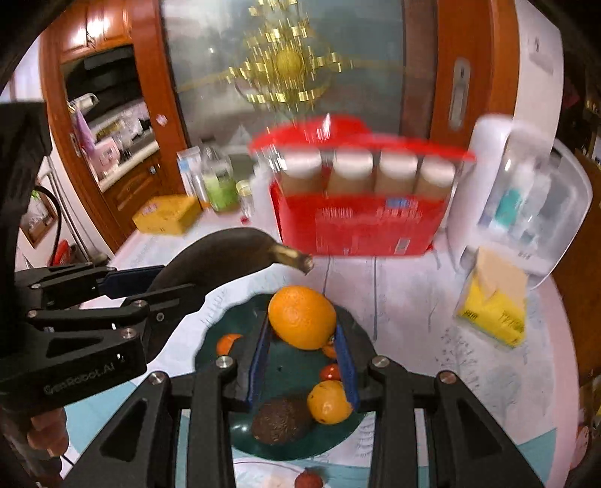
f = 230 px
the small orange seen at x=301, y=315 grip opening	3.7 centimetres
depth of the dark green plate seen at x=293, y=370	27.9 centimetres
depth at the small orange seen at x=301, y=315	11.3 centimetres
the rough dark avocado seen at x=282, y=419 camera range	19.1 centimetres
